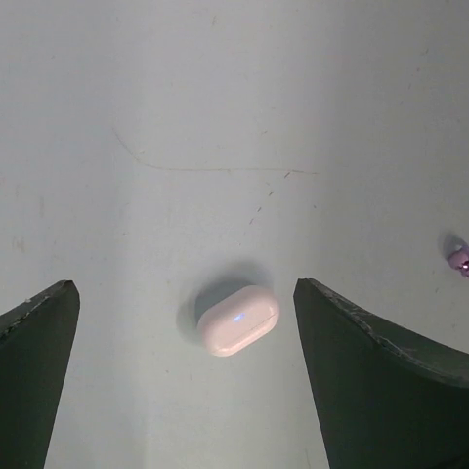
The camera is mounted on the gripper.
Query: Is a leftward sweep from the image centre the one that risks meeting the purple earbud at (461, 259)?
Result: No.
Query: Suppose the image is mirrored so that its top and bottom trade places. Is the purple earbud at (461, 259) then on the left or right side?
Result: Right.
